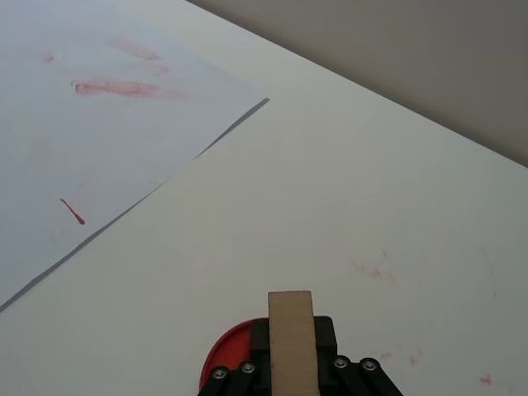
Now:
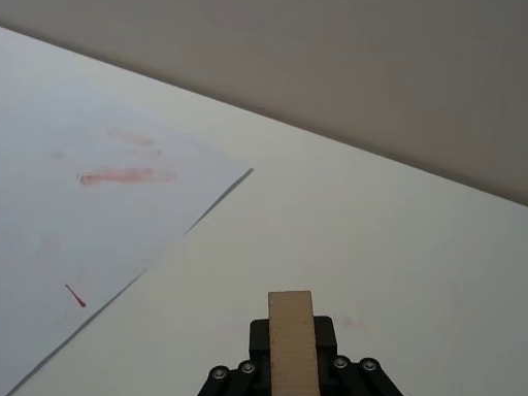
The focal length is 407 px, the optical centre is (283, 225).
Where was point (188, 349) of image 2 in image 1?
[198, 285]
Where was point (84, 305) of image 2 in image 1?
[82, 222]
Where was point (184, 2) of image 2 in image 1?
out of view
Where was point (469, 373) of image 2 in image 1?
[497, 346]
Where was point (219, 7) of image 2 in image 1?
out of view
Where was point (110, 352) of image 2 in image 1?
[110, 279]
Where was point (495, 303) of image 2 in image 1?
[526, 278]
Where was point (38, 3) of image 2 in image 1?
out of view
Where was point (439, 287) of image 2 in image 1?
[470, 253]
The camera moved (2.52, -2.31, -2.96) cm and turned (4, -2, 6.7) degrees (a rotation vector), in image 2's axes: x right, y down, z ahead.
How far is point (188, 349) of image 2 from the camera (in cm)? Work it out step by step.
In image 1: (198, 285)
Lens distortion: small
With the camera's turn undone = (198, 285) rotated by (-4, 2, -6.7) degrees = (221, 323)
Disparity in x = 221 - 188 = 33 px
Pixels from centre = 221 - 283 = -62 px
Depth = (focal length · move right - pixels from centre · move ahead) / disparity = (407 · 2.52 - (-62) · (-2.96)) / 33 = (1025.64 - 183.52) / 33 = 842.12 / 33 = 25.5 cm
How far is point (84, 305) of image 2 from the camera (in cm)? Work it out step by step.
In image 1: (82, 222)
Lens distortion: small
With the camera's turn undone = (82, 222) rotated by (-4, 2, -6.7) degrees = (101, 273)
Disparity in y = 273 - 305 = -32 px
Pixels from centre = 273 - 225 = 48 px
Depth = (focal length · move down - pixels from centre · move ahead) / disparity = (407 · (-2.31) - 48 · (-2.96)) / (-32) = (-940.17 - (-142.08)) / (-32) = -798.09 / (-32) = 24.9 cm
